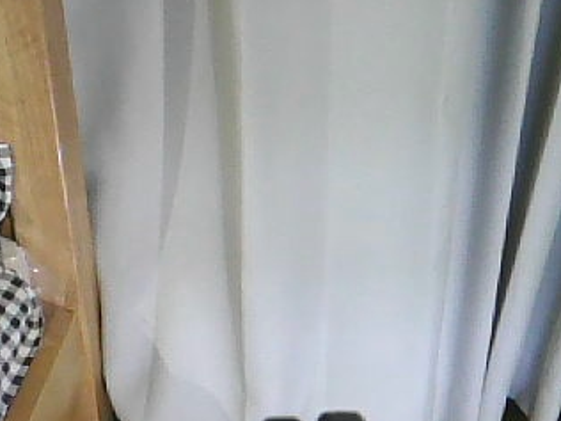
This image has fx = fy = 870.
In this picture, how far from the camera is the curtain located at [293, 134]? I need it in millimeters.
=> About 923 mm.
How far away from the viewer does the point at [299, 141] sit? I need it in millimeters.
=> About 928 mm.
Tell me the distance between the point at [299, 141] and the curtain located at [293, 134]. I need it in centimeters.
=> About 1.0 cm.
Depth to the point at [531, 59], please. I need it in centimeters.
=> About 99.3 cm.
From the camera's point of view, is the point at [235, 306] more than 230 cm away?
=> Nope.
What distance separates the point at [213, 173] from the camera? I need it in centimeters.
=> About 95.9 cm.
